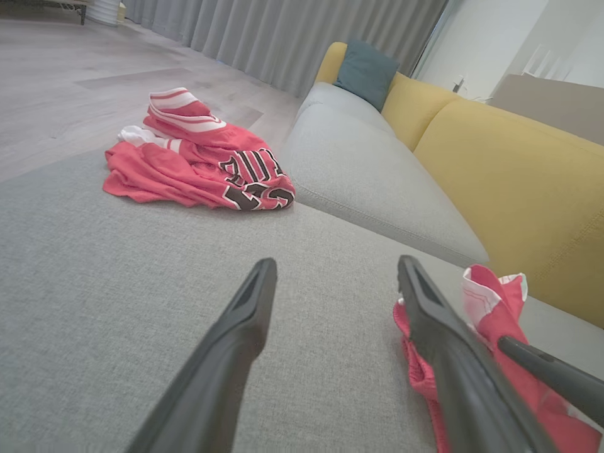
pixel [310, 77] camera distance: 346 centimetres
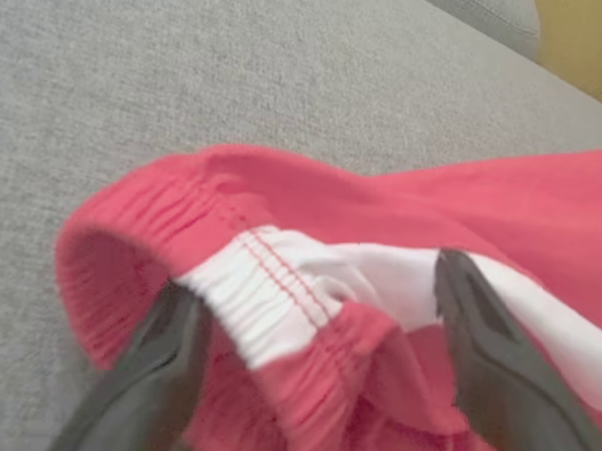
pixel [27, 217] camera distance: 13 centimetres
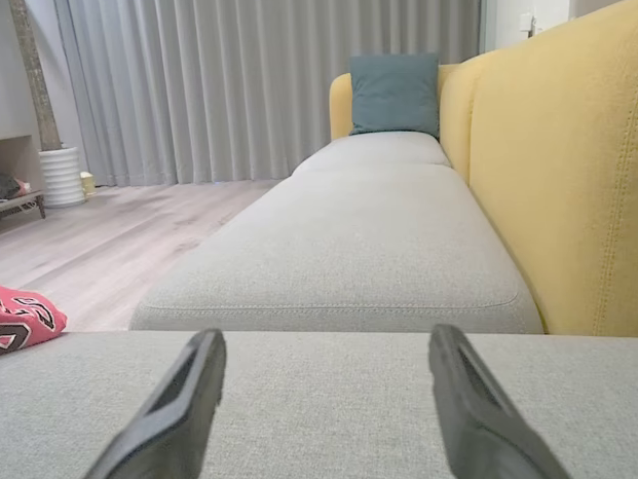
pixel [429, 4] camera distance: 353 centimetres
